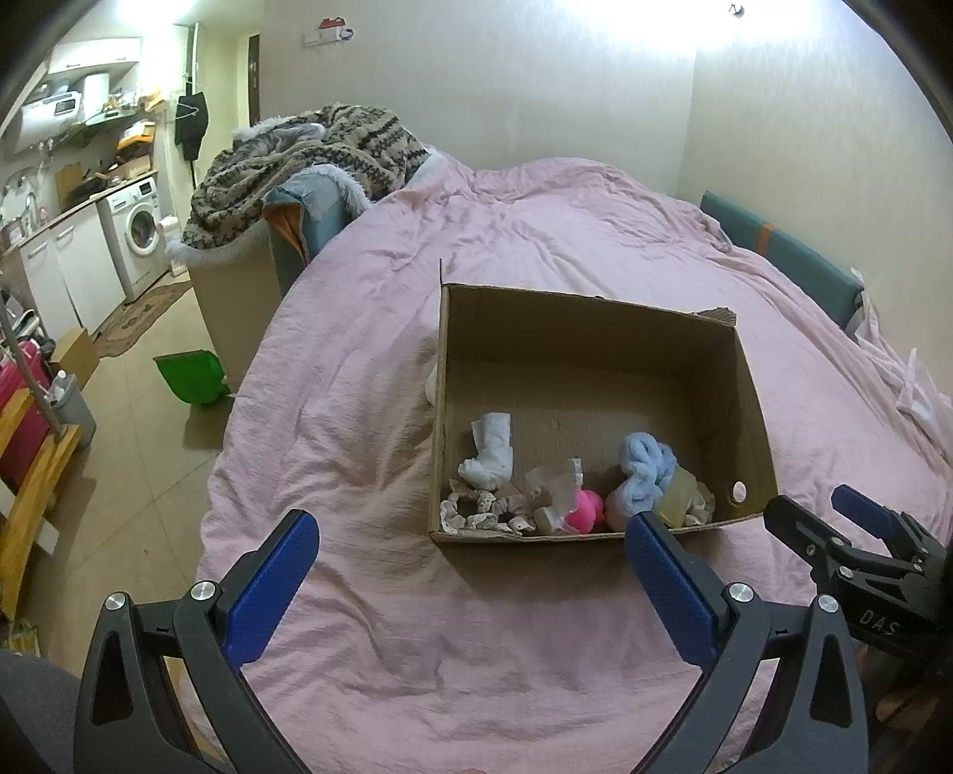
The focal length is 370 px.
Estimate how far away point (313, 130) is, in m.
0.697
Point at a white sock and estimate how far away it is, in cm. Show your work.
Pixel: (490, 453)
Edges: (485, 414), (485, 491)
Apparent size = 491 - 414 = 77 px
Actual size ≈ 6.5 cm
Distance from the camera = focal length · actual size / apparent size = 370 · 6.5 / 77 = 31.2 cm
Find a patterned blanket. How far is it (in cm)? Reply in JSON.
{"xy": [304, 161], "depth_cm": 52.4}
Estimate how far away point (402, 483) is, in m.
0.315
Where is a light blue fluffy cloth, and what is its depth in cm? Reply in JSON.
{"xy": [641, 471], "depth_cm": 26.7}
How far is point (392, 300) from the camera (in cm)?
51.5
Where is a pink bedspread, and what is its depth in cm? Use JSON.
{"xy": [536, 227], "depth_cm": 97.1}
